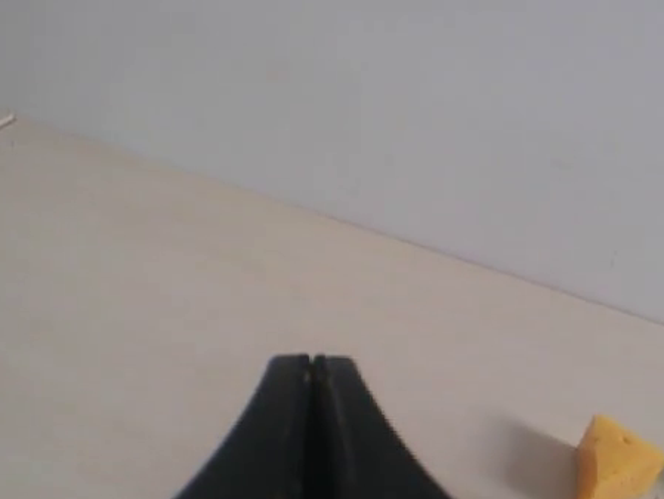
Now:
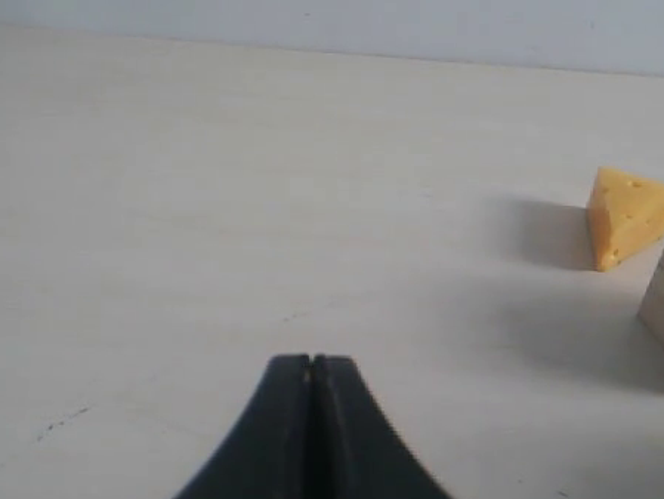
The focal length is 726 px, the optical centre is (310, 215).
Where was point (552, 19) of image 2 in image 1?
[574, 251]
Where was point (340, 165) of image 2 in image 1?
[357, 346]
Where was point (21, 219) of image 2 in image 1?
[59, 336]
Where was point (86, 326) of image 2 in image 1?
[96, 460]
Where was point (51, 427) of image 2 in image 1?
out of view
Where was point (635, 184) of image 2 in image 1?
[625, 439]
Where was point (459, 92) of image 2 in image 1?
[477, 297]
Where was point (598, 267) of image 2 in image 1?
out of view
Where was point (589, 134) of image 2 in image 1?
[590, 369]
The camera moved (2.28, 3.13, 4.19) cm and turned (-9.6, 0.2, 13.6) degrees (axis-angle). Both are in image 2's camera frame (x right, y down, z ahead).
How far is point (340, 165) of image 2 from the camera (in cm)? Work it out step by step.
Match in image 1: (357, 346)
Lens distortion: small
Without the rotation = (357, 346) rotated by (9.6, -0.2, -13.6) degrees = (369, 210)
Disparity in y = 210 - 165 = 45 px
Pixels from centre = 210 - 215 = -5 px
Depth = (focal length * move down - pixels from centre * move ahead) / disparity = (726 * 3.13 - (-5) * 4.19) / 45 = (2272.38 - (-20.95)) / 45 = 2293.33 / 45 = 51.0 cm
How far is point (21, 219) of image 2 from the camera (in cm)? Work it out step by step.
Match in image 1: (59, 336)
Lens distortion: small
Without the rotation = (59, 336) rotated by (9.6, -0.2, -13.6) degrees = (82, 269)
Disparity in x = 82 - 21 = 61 px
Pixels from centre = 82 - 310 = -228 px
Depth = (focal length * move right - pixels from centre * move ahead) / disparity = (726 * 2.28 - (-228) * 4.19) / 61 = (1655.28 - (-955.32)) / 61 = 2610.6 / 61 = 42.8 cm
